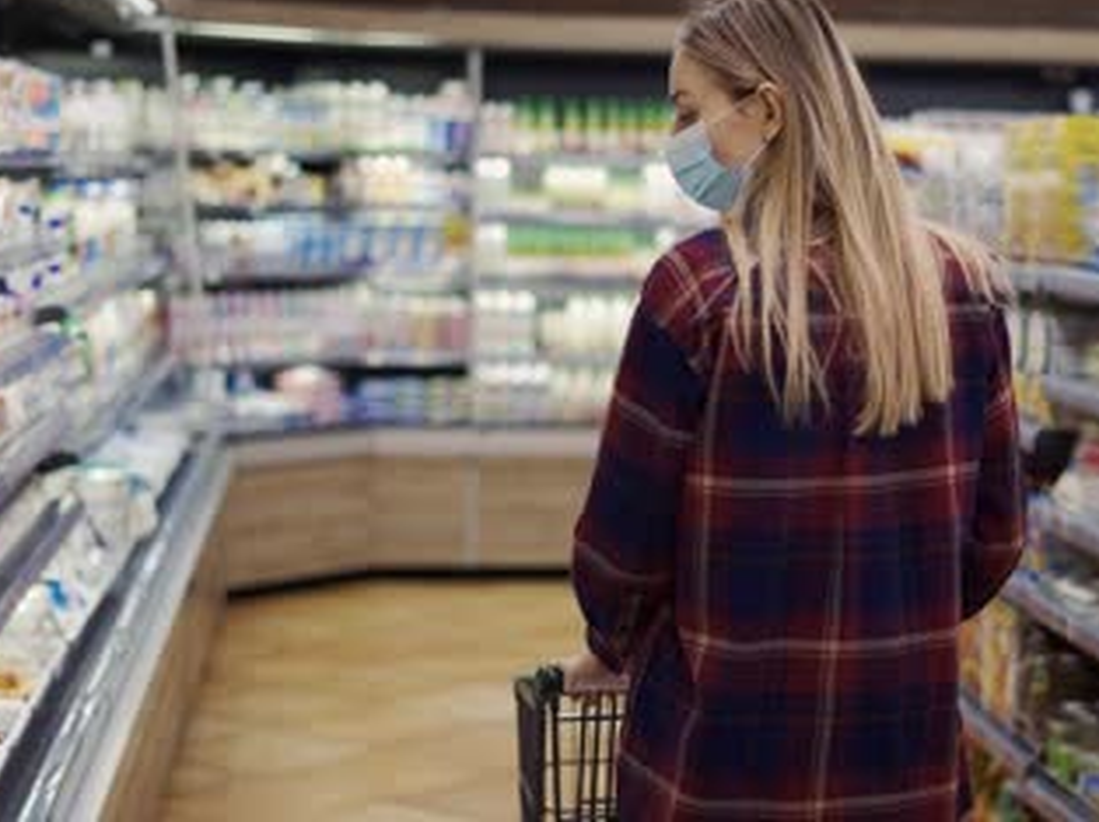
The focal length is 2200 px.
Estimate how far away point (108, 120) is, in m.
7.223
